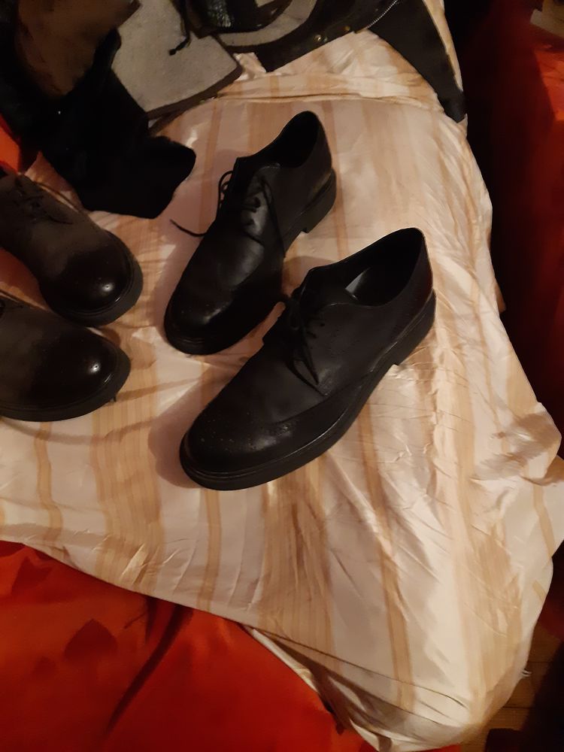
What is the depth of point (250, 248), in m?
0.575
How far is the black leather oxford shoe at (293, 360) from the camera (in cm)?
51.4
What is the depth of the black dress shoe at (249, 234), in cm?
62.7
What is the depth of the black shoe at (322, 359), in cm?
51.4
